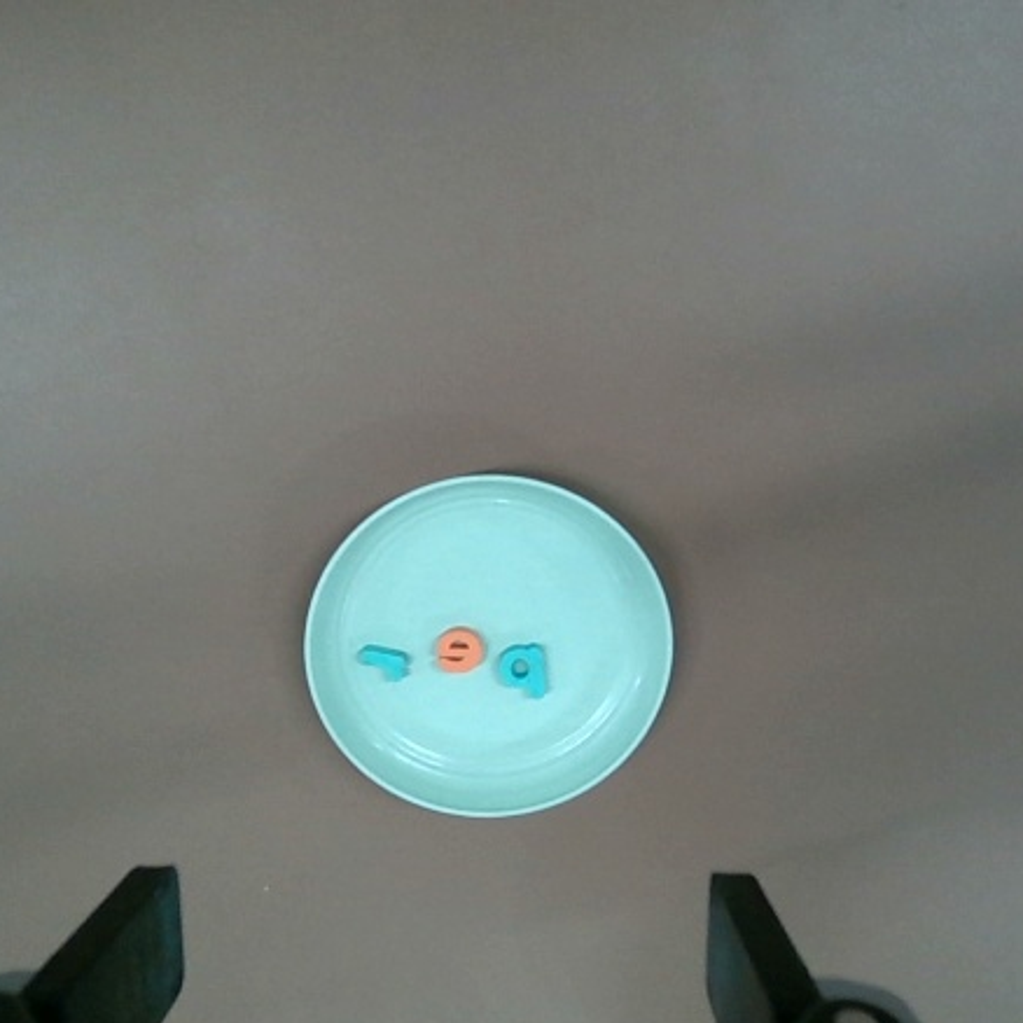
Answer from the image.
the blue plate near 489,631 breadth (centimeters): 19.8
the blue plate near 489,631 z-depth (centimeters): 50.6
